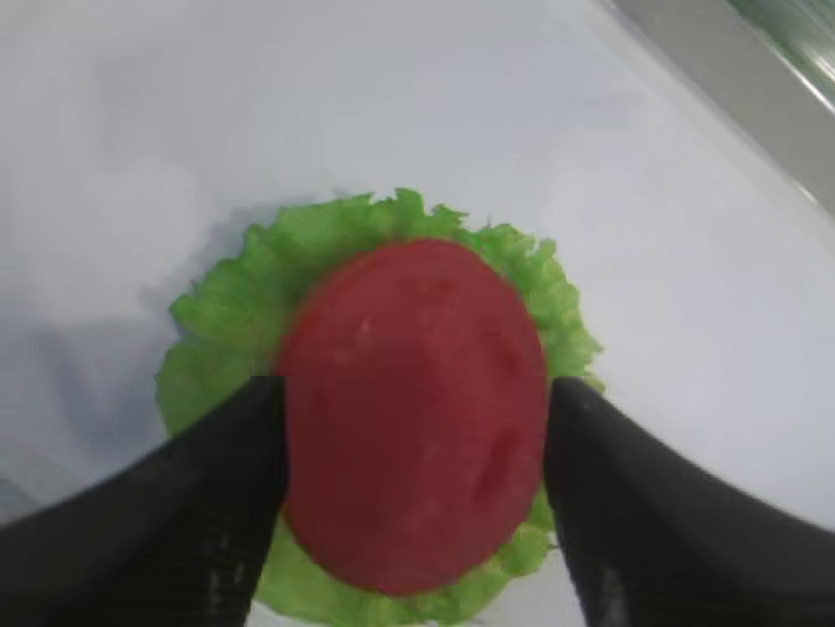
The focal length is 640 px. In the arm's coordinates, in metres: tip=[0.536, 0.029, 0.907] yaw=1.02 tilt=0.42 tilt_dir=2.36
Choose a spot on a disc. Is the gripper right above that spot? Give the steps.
Disc: at (410, 417)
Where the gripper would land: (417, 422)
Offset right in the image ~ -0.001 m
Offset up in the image ~ 0.000 m
Image right, in the arm's axes = (cos(yaw), sin(yaw)) = (cos(1.02), sin(1.02)) = (0.523, 0.852)
Image up, in the arm's axes = (-sin(yaw), cos(yaw)) = (-0.852, 0.523)
Move = offset right * image right + offset up * image up = -0.001 * (0.523, 0.852) + 0.000 * (-0.852, 0.523) = (-0.001, -0.001) m
New position = tip + move = (0.536, 0.029) + (-0.001, -0.001) = (0.535, 0.028) m
Distance to move = sqrt((-0.001)**2 + (-0.001)**2) = 0.001 m
Lined up (within 0.02 m)? 0.001 < 0.02, so yes
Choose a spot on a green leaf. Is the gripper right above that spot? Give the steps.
Green leaf: at (215, 340)
Where the gripper would land: (417, 422)
Offset right in the image ~ -0.047 m
Offset up in the image ~ 0.013 m
Image right, in the arm's axes = (cos(yaw), sin(yaw)) = (cos(1.02), sin(1.02)) = (0.523, 0.852)
Image up, in the arm's axes = (-sin(yaw), cos(yaw)) = (-0.852, 0.523)
Move = offset right * image right + offset up * image up = -0.047 * (0.523, 0.852) + 0.013 * (-0.852, 0.523) = (-0.036, -0.033) m
New position = tip + move = (0.536, 0.029) + (-0.036, -0.033) = (0.500, -0.004) m
Distance to move = sqrt((-0.036)**2 + (-0.033)**2) = 0.049 m
Lined up (within 0.02 m)? 0.049 >= 0.02, so no
